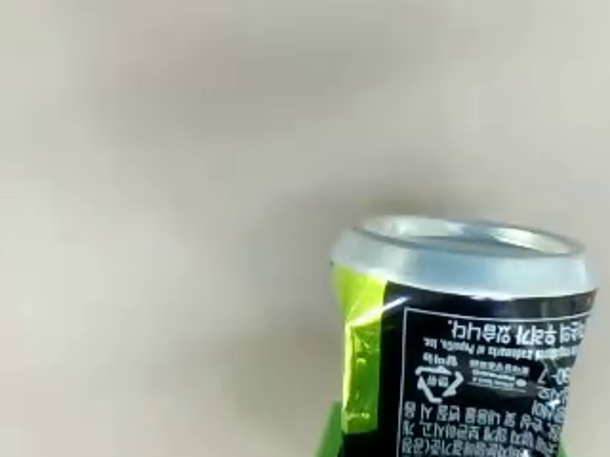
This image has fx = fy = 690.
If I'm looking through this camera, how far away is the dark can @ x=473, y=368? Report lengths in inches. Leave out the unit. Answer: 4.2
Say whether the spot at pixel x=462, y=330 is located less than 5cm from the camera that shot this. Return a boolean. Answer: False
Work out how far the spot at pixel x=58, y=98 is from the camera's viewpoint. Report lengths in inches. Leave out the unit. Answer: 7.6
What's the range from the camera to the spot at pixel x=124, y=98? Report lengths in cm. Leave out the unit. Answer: 18.9
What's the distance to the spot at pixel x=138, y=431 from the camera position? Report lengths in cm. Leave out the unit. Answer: 19.8
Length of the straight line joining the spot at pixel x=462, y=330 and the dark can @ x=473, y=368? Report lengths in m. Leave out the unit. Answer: 0.007
